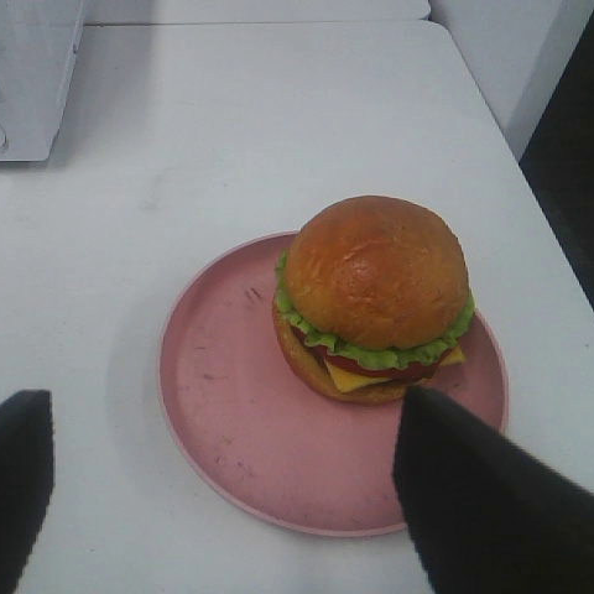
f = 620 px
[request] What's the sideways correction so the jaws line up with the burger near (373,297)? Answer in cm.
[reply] I'd say 8.3 centimetres to the right.
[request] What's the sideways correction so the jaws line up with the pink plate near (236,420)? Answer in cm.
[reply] I'd say 1.2 centimetres to the right.
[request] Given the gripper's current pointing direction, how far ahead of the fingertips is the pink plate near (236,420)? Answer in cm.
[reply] Roughly 21.8 centimetres ahead of the tips.
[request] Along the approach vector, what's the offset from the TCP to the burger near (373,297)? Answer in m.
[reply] 0.198 metres more.
